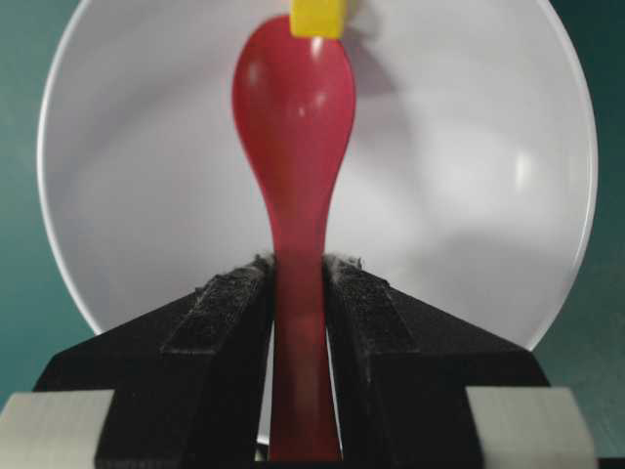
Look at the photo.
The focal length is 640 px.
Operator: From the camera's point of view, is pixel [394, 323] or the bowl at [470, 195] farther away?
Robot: The bowl at [470, 195].
